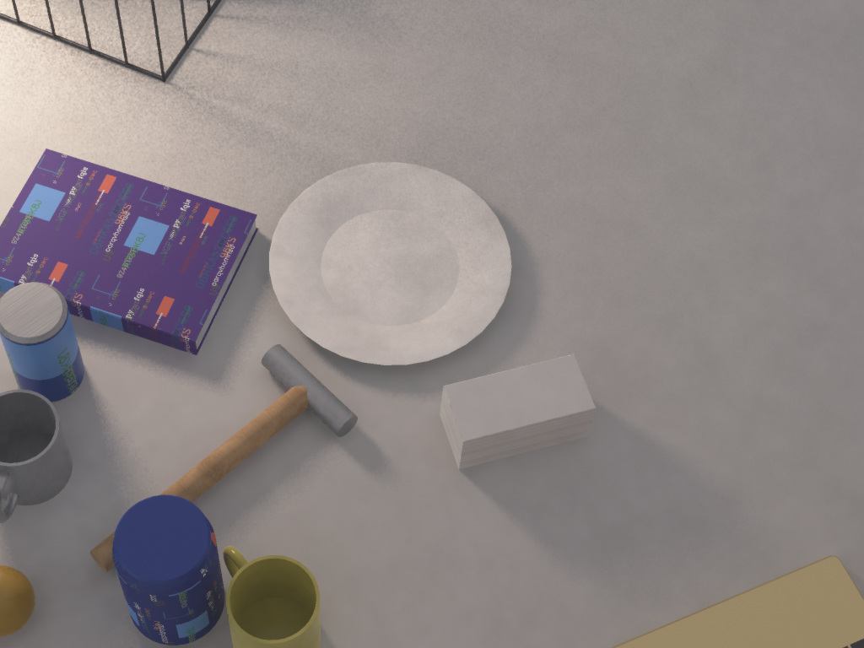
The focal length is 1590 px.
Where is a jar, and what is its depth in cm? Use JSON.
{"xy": [169, 569], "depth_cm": 130.6}
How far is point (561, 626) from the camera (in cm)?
145.3
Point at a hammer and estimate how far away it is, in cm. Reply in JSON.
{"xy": [256, 433], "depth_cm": 151.1}
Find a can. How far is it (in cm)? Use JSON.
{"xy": [40, 341], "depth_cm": 144.3}
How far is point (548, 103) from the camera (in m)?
1.766
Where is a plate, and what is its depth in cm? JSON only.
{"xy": [390, 263], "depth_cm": 164.2}
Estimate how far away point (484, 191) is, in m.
1.700
